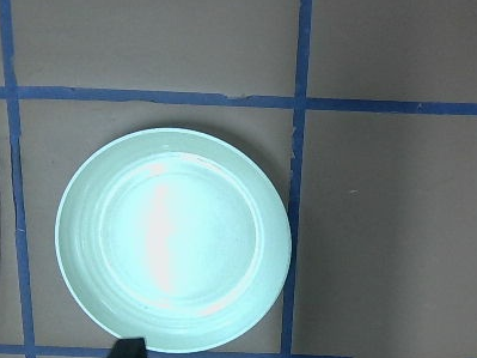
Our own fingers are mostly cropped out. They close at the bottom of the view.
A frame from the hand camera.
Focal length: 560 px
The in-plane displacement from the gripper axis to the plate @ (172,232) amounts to 4.2 inches left and 1.7 inches down.
